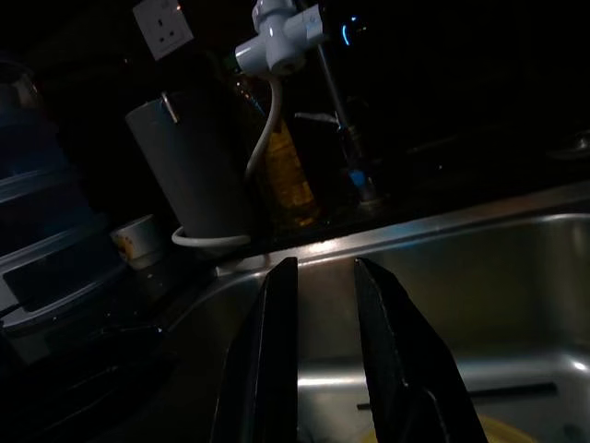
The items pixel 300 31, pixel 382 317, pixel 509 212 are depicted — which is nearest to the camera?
pixel 382 317

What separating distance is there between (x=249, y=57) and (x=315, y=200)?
25.7 cm

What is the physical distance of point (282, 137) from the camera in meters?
0.499

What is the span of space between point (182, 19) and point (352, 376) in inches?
21.41

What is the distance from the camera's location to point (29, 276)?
0.565 metres

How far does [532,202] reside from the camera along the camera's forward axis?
37.2cm

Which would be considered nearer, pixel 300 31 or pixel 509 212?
pixel 300 31

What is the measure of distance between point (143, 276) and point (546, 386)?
55.2cm

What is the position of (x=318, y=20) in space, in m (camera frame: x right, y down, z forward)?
(0.017, -0.144, 0.280)

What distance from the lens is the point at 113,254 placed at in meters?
0.658

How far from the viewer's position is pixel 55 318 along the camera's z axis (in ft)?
1.788

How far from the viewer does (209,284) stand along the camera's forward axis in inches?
20.74

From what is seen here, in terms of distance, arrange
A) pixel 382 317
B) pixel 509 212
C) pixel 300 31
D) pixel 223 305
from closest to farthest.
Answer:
pixel 382 317 < pixel 300 31 < pixel 509 212 < pixel 223 305

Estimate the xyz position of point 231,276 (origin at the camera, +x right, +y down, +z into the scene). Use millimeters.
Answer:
(-91, 92, 524)

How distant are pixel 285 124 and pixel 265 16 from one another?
0.663ft

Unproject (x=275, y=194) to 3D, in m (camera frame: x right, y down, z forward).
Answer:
(-0.031, -0.026, 0.549)

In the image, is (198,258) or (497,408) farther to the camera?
(198,258)

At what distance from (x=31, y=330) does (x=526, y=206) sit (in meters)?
0.651

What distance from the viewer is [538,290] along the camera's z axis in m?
0.373

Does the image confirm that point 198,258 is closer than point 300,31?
No

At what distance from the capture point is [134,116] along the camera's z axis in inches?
19.45

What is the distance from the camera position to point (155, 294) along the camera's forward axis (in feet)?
1.595

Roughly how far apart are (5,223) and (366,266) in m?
0.654
